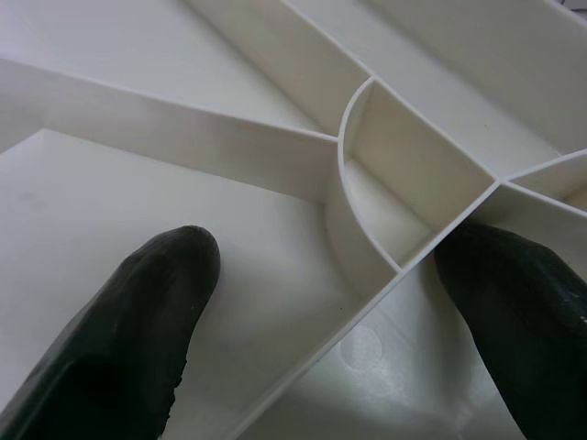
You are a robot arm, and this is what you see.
**Question:** Has the surface at x=80, y=160 got more than 10 inches of space between it and the camera?
[A] Yes
[B] No
**Answer:** [B]

**Question:** Given 5 inches, is the surface at x=462, y=346 nearer the camera than that?
[A] No
[B] Yes
**Answer:** [B]

**Question:** Which has more distance from the camera: the surface at x=244, y=96 or the surface at x=479, y=189?
[A] the surface at x=479, y=189
[B] the surface at x=244, y=96
**Answer:** [B]

**Question:** camera-to-surface at x=53, y=151 minus camera-to-surface at x=254, y=370?
[A] 0.5 inches
[B] 2.7 inches
[C] 0.9 inches
[D] 1.5 inches
**Answer:** [D]

